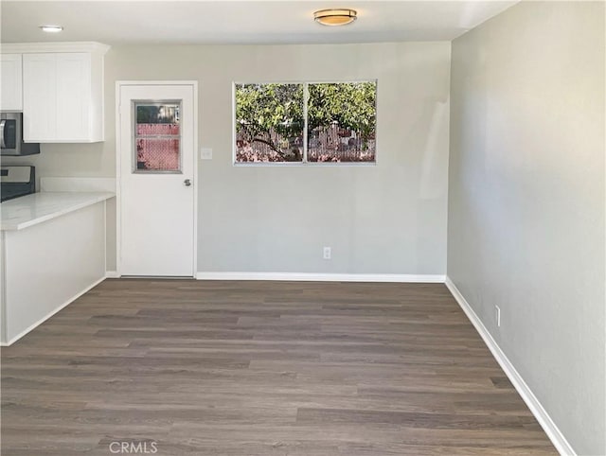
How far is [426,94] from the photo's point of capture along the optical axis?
6020 millimetres

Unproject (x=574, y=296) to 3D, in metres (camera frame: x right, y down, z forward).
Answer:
(1.17, 0.30, 2.84)

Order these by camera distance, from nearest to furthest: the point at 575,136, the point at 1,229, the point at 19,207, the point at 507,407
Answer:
the point at 575,136 → the point at 507,407 → the point at 1,229 → the point at 19,207

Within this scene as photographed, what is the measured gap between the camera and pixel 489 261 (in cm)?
446

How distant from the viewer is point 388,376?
389 cm

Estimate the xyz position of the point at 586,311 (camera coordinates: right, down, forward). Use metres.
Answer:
(1.16, 0.34, 2.71)

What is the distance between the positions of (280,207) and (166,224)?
1107mm

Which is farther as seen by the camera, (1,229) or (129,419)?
(1,229)

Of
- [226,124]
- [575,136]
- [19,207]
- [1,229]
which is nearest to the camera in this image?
[575,136]

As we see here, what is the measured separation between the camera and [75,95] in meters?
5.91

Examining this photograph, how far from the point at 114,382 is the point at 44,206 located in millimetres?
2017

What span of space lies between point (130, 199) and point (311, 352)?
2.83m

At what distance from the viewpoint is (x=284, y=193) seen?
621 centimetres

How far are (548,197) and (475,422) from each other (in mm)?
1158

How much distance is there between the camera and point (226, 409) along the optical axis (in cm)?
342

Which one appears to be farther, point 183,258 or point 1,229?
point 183,258

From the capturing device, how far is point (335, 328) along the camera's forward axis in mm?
4828

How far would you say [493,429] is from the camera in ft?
10.4

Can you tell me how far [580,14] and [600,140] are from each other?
63 cm

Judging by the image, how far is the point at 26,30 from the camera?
201 inches

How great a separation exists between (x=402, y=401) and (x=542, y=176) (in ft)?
4.51

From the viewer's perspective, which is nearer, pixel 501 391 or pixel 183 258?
pixel 501 391

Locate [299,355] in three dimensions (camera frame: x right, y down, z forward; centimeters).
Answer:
(-2, 82, 425)
